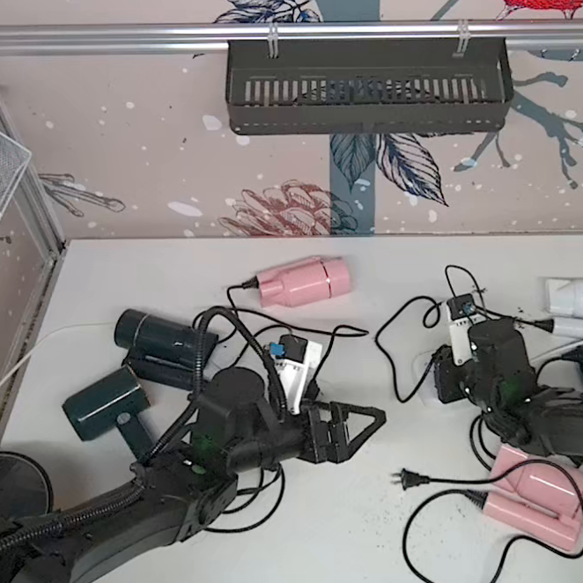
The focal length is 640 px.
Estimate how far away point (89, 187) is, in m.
1.185
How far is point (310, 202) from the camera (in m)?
1.224
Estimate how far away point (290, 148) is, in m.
1.130
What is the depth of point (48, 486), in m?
0.797
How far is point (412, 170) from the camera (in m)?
1.174
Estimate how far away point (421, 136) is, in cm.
111.9
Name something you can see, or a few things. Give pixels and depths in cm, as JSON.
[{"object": "pink blow dryer", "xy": [298, 284], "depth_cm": 108.8}, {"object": "pink folded blow dryer front", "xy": [549, 503], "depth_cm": 86.2}, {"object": "dark folded blow dryer", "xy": [171, 353], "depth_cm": 101.2}, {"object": "white folded blow dryer", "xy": [581, 307], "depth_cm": 106.4}]
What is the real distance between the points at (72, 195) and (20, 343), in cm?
28.7
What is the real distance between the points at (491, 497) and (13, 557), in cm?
62.3
